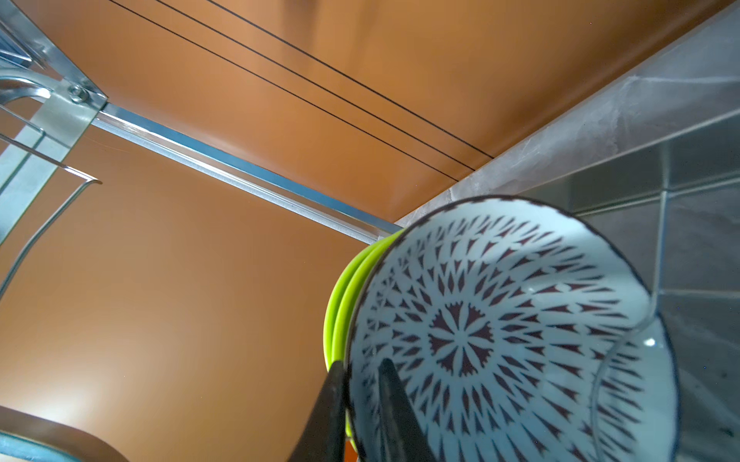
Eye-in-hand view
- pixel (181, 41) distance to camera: 34 cm
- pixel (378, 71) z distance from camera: 29 cm
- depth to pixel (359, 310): 9 cm
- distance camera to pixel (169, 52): 37 cm
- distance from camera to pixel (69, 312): 53 cm
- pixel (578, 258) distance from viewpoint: 11 cm
